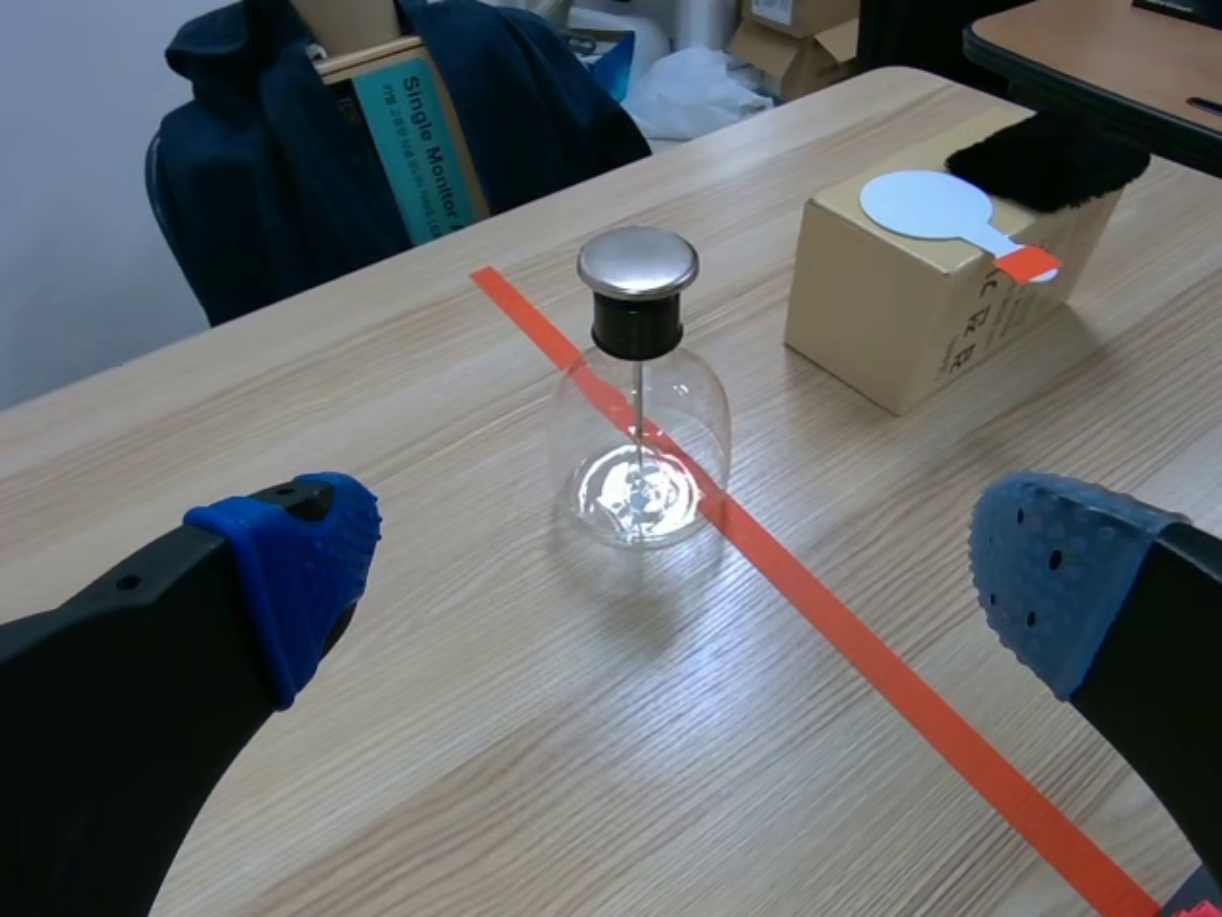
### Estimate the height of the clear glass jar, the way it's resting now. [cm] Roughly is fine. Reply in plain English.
In this pose, the height of the clear glass jar is 15 centimeters.

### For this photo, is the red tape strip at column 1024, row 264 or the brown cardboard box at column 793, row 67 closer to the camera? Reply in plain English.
Of the brown cardboard box at column 793, row 67 and the red tape strip at column 1024, row 264, the one nearer the lens is the red tape strip.

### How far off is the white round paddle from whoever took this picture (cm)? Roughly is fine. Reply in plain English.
The white round paddle sits 41 centimeters from the camera.

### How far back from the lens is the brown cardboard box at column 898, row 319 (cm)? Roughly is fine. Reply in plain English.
The distance between the lens and the brown cardboard box at column 898, row 319 is 41 centimeters.

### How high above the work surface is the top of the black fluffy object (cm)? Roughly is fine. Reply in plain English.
The top of the black fluffy object is 11 centimeters above the work surface.

